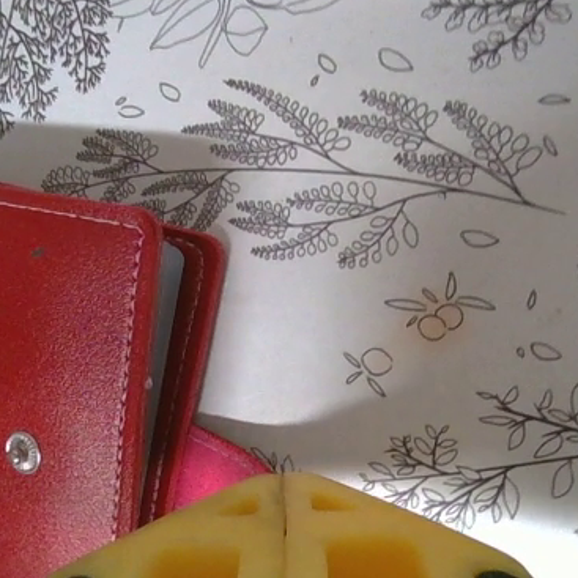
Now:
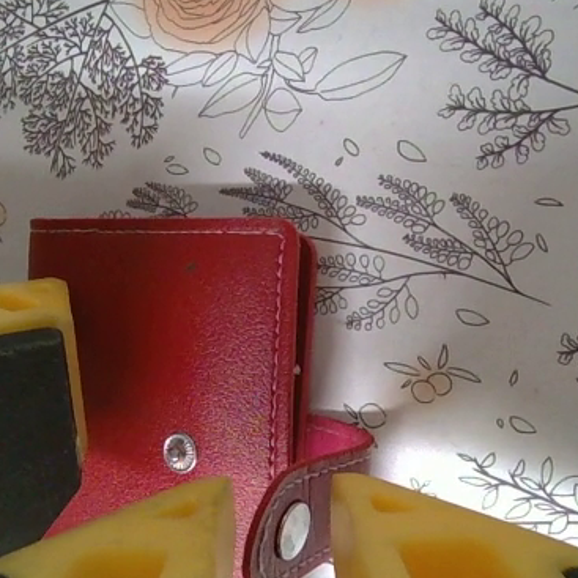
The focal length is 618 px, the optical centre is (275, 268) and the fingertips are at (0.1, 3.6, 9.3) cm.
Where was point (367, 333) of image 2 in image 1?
[363, 269]
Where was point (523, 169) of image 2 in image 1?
[523, 65]
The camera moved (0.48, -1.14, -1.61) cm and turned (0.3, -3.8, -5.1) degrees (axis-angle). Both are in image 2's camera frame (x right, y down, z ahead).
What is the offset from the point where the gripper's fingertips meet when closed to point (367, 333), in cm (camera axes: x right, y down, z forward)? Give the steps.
In image 1: (363, 269)
Lens distortion: small
With the camera's turn undone = (363, 269) rotated by (-0.3, 3.8, 5.1) degrees = (405, 282)
Parallax in y = 282 − 333 = -51 px
Pixels from centre = 282 − 268 = 14 px
Depth = (focal length × move down − pixels from centre × move ahead) / parallax = (618 × (-1.14) − 14 × (-1.61)) / (-51) = (-704.52 − (-22.54)) / (-51) = -681.98 / (-51) = 13.4 cm
Right of the camera = (x − centre x) × depth / focal length = (367 − 275) × 13.4 / 618 = 2.0 cm
Down from the camera = (y − centre y) × depth / focal length = (333 − 268) × 13.4 / 618 = 1.4 cm
From the fingertips = (right, down, depth) − fingertips = (2.0, 1.4, 13.4) − (0.1, 3.6, 9.3) = (1.9, -2.2, 4.1) cm
Between the fingers? no
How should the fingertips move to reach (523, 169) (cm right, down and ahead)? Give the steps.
In image 1: (523, 65)
Lens distortion: small
With the camera's turn undone = (523, 65) rotated by (-0.3, 3.8, 5.1) degrees = (589, 88)
Parallax in y = 88 − 169 = -81 px
Pixels from centre = 88 − 268 = -180 px
Depth = (focal length × move down − pixels from centre × move ahead) / parallax = (618 × (-1.14) − (-180) × (-1.61)) / (-81) = (-704.52 − 289.8) / (-81) = -994.32 / (-81) = 12.3 cm
Right of the camera = (x − centre x) × depth / focal length = (523 − 275) × 12.3 / 618 = 4.9 cm
Down from the camera = (y − centre y) × depth / focal length = (169 − 268) × 12.3 / 618 = -2.0 cm
From the fingertips = (right, down, depth) − fingertips = (4.9, -2.0, 12.3) − (0.1, 3.6, 9.3) = (4.8, -5.6, 3.0) cm
Between the fingers? no
